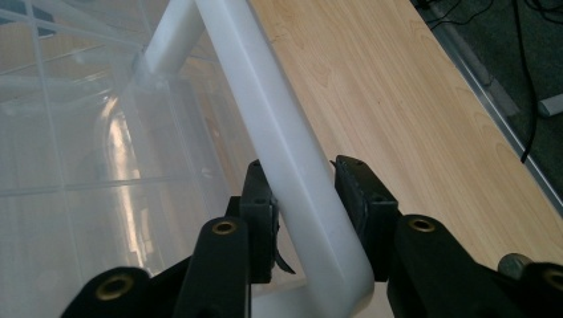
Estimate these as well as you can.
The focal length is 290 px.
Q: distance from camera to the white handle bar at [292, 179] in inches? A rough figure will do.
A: 3 inches
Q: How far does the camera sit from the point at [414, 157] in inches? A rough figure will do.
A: 14 inches
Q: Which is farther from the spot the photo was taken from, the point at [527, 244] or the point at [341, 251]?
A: The point at [527, 244]
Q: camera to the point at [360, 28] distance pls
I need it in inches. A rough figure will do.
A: 16 inches
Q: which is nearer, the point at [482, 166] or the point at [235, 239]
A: The point at [235, 239]
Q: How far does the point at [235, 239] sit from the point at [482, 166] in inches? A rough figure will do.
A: 15 inches
